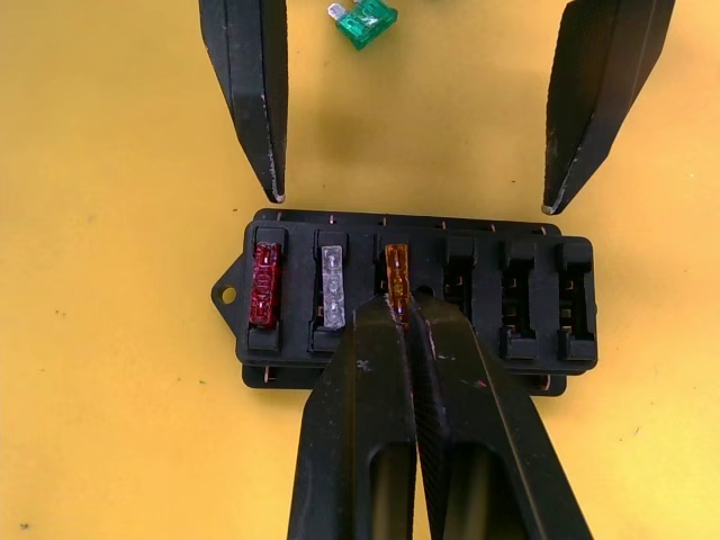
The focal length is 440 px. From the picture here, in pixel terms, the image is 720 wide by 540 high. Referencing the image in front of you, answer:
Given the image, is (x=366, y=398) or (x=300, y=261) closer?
(x=366, y=398)

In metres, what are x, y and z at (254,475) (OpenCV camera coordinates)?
(-0.029, 0.056, 0.118)

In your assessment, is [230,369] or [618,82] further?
[230,369]

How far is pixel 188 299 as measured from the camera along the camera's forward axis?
0.125 m

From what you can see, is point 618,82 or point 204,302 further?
point 204,302

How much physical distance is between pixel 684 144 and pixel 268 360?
0.154 m

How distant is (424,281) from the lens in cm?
10.7

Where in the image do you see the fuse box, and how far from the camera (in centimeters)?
(428, 253), 10.8 centimeters

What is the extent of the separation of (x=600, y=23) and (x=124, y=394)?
15.0cm

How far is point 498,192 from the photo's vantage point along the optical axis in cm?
14.1

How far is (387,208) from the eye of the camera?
13.7cm

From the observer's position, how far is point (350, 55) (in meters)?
0.145

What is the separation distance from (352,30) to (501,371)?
123 mm

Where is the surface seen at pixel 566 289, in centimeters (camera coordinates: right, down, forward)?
(5.2, 0.5, 11.3)

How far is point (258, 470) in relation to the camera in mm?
118

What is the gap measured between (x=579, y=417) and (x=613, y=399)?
12mm

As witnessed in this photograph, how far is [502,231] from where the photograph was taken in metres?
0.127

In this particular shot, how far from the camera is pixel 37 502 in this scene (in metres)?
0.111

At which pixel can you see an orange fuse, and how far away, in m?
[394, 267], 0.104 m
